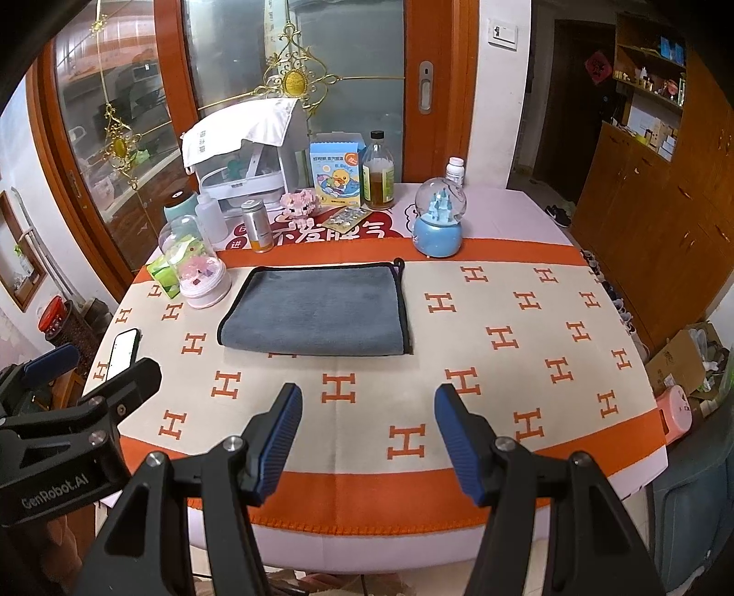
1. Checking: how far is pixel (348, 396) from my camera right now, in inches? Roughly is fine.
14 inches
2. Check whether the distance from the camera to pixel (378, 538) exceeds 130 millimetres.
yep
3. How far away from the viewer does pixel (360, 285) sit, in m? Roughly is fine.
0.48 metres
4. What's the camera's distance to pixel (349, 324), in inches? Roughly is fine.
17 inches
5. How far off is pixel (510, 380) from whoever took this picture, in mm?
370 millimetres
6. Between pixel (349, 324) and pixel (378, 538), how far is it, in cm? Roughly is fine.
30 centimetres
